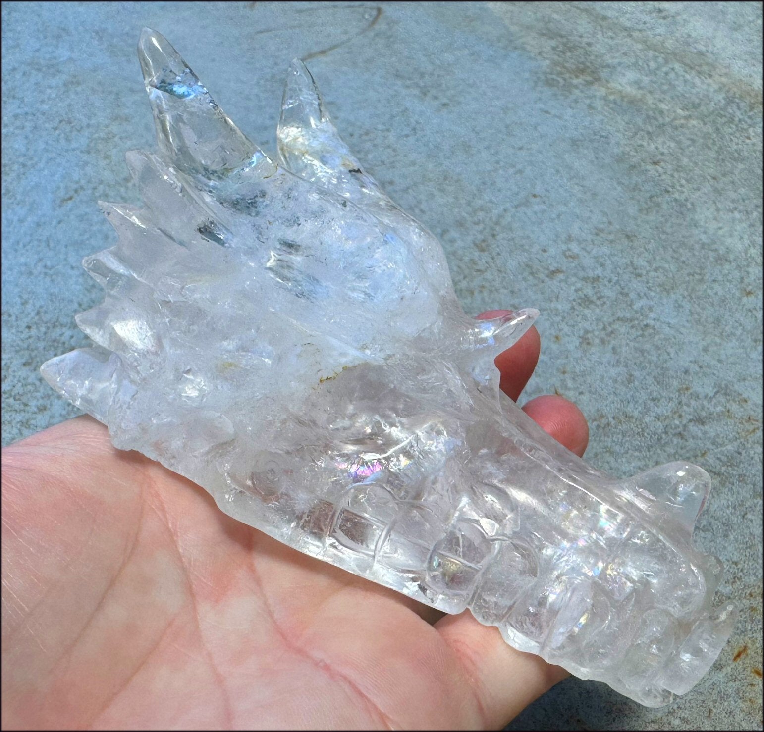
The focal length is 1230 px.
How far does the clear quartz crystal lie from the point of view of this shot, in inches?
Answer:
Approx. 11 inches
